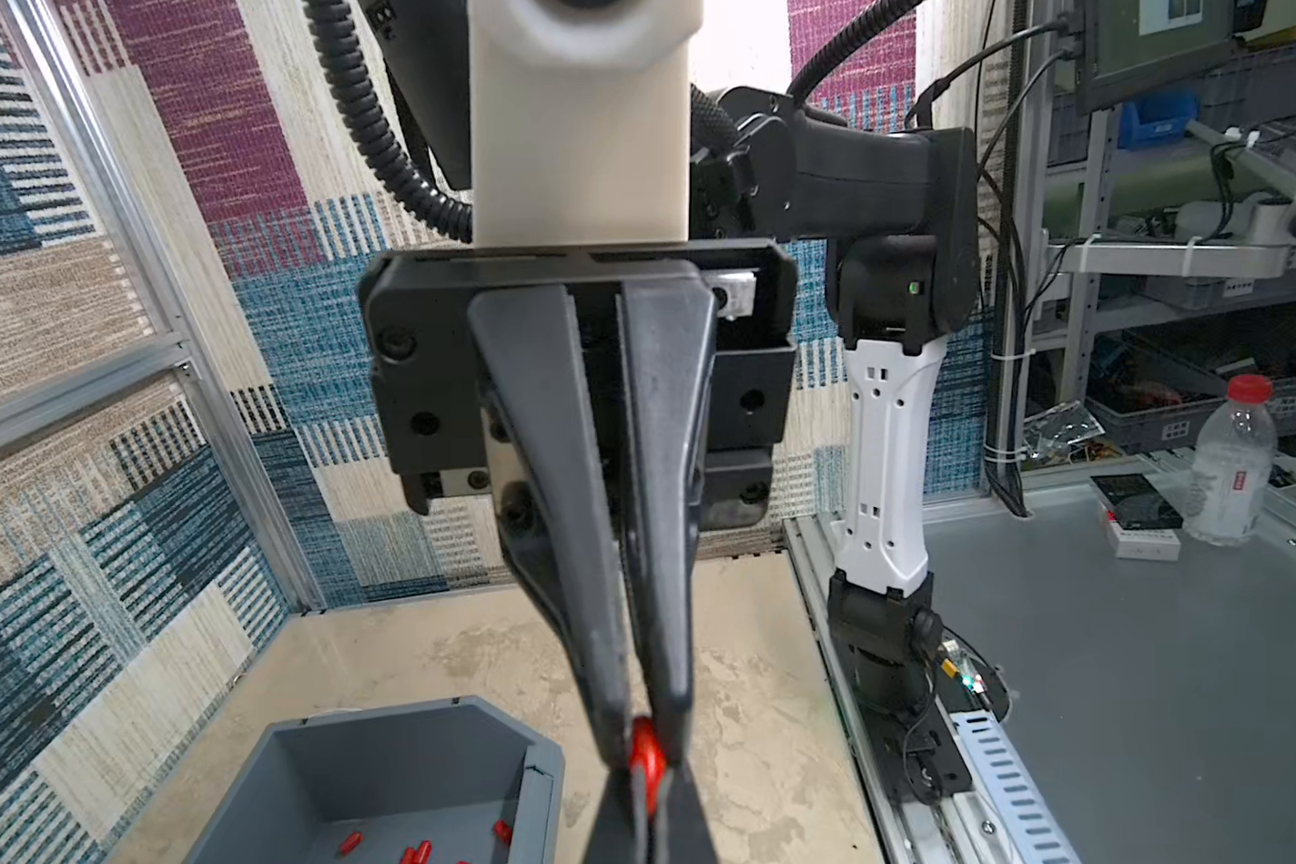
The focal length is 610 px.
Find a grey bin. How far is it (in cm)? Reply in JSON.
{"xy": [397, 765], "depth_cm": 55.0}
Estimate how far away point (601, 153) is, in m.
0.12
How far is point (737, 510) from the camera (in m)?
0.16
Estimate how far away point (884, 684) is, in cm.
53.6
